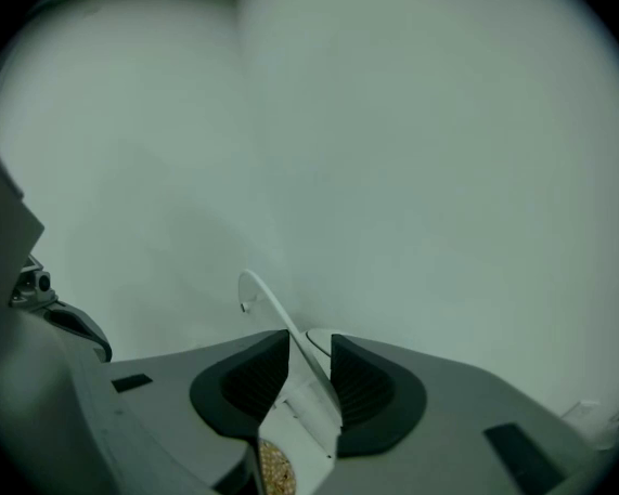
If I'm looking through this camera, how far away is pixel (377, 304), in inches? 16.5 inches
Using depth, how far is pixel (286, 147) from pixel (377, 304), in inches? 22.6 inches
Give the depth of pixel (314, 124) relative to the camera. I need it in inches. 15.2 inches
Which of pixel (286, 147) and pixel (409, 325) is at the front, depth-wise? pixel (409, 325)
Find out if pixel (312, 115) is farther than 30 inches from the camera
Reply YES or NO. NO
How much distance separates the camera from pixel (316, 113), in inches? 14.5 inches
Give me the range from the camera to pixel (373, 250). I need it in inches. 15.0 inches
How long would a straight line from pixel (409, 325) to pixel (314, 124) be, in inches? 23.1 inches
